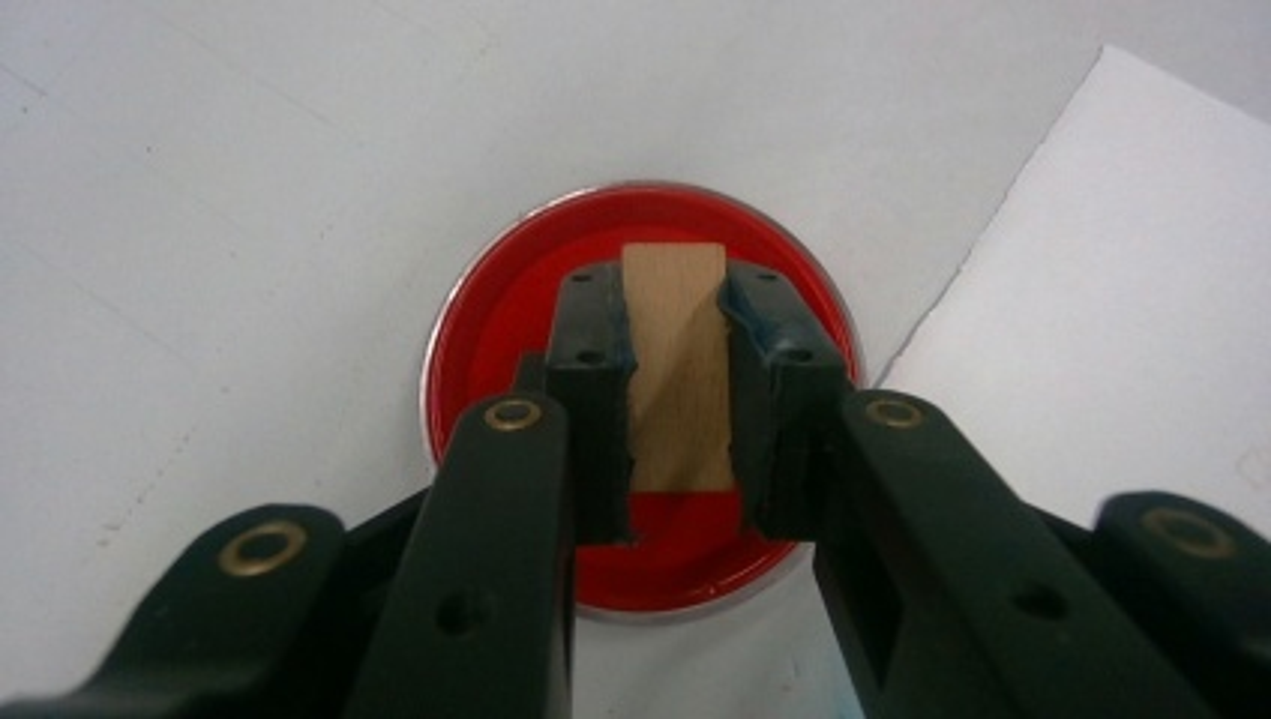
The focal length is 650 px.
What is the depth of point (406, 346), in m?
0.13
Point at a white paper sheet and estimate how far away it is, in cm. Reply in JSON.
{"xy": [1086, 352], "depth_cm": 12.4}
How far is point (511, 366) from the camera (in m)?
0.12
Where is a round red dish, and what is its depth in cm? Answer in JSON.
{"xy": [690, 561], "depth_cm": 10.9}
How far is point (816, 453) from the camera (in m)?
0.08
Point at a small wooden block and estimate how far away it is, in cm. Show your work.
Location: (672, 274)
Endpoints: (672, 242), (682, 491)
Span in the image = √((682 - 672)² + (491 - 242)²) = 249 px
Actual span ≈ 3.8 cm
Distance = focal length × actual span / span in the image = 650 × 3.8 / 249 = 9.9 cm
